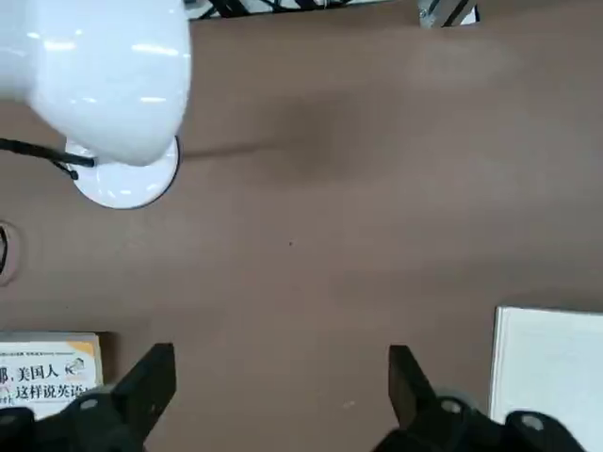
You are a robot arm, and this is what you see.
**Question:** Could you estimate how far the notebook @ (551, 362) is from the camera?
**Answer:** 46.9 centimetres from the camera.

**Question:** Could you estimate how far the surface at (534, 398) is from the camera?
**Answer:** 47.0 centimetres from the camera.

**Question:** Could you estimate how far the surface at (411, 438) is from the camera?
**Answer:** 7.8 centimetres from the camera.

